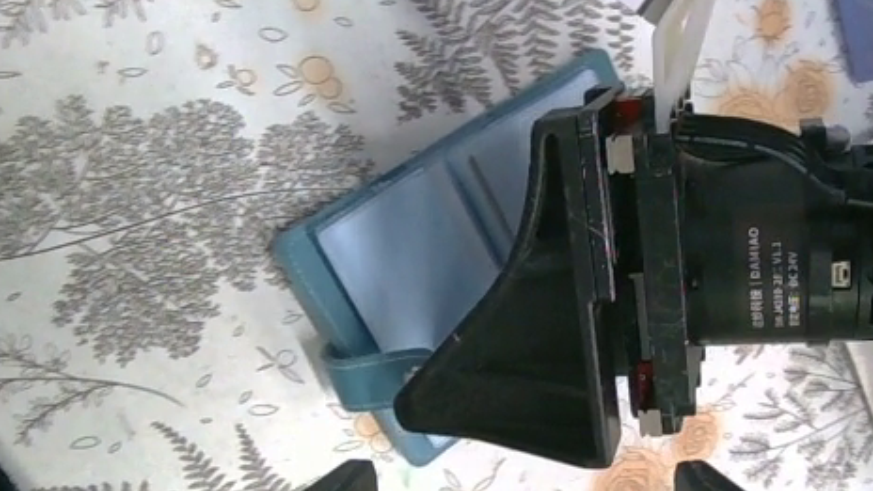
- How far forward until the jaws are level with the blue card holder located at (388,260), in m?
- around 0.140m
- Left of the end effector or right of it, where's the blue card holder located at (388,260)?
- left
